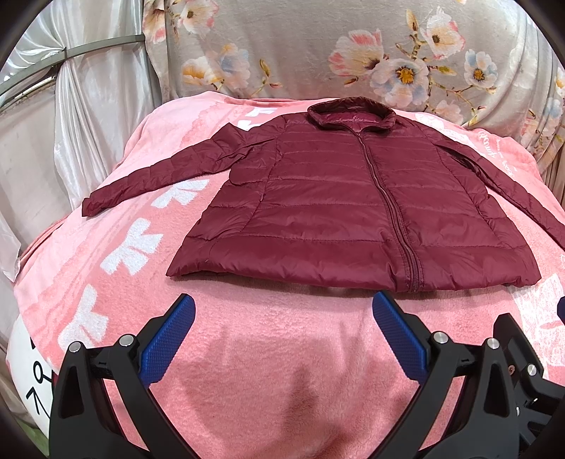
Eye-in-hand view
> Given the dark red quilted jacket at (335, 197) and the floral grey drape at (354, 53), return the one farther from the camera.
The floral grey drape is the farther one.
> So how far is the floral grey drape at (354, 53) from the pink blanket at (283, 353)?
Somewhere around 74.8 cm.
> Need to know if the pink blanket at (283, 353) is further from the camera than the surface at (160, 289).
No.
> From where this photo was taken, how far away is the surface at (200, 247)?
Looks like 22.4 cm.
